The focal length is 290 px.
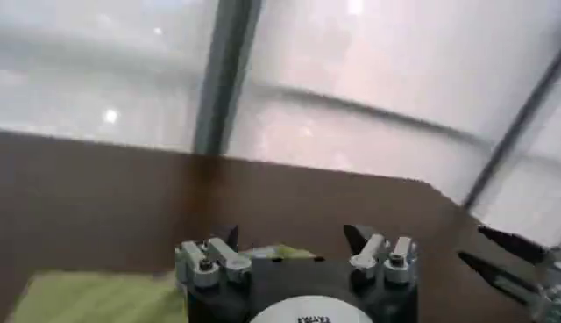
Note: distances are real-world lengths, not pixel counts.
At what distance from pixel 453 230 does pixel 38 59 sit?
92.8 centimetres

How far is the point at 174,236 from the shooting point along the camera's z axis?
1.169 ft

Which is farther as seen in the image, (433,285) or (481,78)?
(481,78)

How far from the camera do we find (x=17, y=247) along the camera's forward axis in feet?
0.92

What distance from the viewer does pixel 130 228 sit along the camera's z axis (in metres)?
0.34

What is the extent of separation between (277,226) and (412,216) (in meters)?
0.33

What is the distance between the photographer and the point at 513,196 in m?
1.07

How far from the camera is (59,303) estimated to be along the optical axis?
24.7 cm

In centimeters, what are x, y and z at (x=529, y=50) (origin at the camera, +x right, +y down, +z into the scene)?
(69.6, -30.9, 79.9)

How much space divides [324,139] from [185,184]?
442mm

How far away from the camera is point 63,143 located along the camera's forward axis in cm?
44.5

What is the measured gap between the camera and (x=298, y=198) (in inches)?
20.85

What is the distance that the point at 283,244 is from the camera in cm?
40.9

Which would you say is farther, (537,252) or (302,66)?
(302,66)

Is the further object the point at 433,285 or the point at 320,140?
the point at 320,140

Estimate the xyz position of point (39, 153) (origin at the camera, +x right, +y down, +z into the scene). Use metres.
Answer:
(-0.340, -0.012, 0.407)

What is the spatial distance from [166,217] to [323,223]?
0.25 meters
